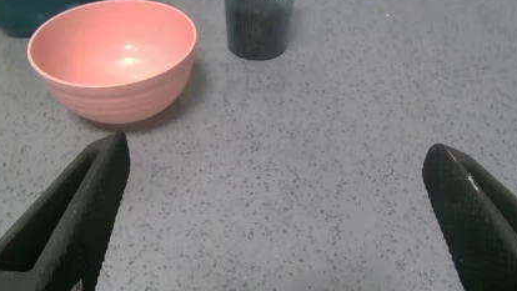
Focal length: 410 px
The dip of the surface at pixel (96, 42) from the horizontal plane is 73°.
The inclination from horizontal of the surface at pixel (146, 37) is 68°.
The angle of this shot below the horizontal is 44°.
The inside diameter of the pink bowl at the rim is 14 cm.
